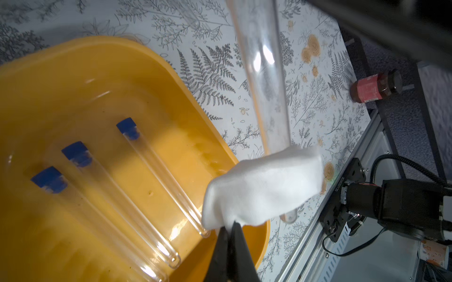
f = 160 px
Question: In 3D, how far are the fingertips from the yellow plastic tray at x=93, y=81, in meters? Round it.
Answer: I estimate 0.16 m.

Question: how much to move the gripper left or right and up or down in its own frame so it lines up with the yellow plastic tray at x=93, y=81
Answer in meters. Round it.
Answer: Shift 0.12 m left and 0.07 m up.

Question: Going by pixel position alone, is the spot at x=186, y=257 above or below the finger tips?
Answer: The spot at x=186, y=257 appears below the finger tips in the frame.

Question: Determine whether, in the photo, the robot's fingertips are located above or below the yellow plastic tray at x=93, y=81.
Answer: The robot's fingertips appear below the yellow plastic tray at x=93, y=81 in the photo.

